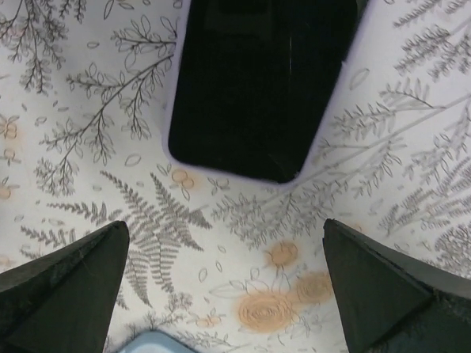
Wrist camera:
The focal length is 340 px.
Question: quick check: the pale lavender phone case at 260,80 left or right of the tool tip
Answer: right

Question: Measured only along the gripper's pointing direction, how far away from the fingertips is the pale lavender phone case at 260,80?
Answer: 5.5 cm

